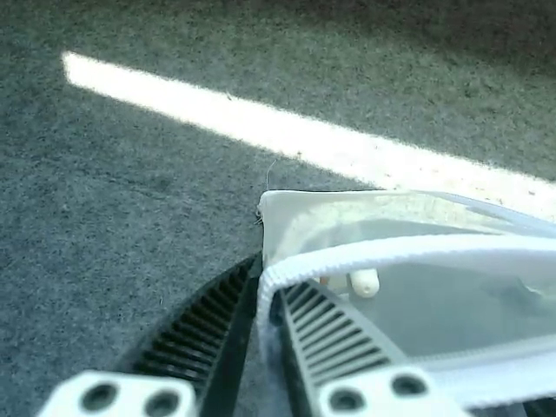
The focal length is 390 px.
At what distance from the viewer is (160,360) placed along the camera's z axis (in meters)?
0.087

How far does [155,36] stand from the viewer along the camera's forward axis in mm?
335

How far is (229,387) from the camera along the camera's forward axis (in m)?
0.095

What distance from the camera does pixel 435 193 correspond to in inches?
12.22

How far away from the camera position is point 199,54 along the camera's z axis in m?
0.333

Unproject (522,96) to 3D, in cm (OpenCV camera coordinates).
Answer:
(21.0, -9.6, 33.8)

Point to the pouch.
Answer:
(390,226)

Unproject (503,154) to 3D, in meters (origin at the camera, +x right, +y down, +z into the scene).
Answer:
(0.185, -0.044, 0.324)

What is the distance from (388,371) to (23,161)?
0.323 m

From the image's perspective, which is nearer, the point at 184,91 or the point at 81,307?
the point at 81,307

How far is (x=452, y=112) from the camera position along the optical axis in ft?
1.086

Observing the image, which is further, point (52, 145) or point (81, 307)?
point (52, 145)

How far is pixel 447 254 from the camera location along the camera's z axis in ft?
0.357

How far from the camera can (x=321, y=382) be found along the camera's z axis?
0.262 ft

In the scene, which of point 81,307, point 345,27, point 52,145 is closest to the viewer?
point 81,307

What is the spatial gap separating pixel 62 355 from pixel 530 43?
1.505ft

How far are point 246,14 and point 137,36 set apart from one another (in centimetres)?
9.5

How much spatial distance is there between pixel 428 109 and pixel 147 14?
10.00 inches
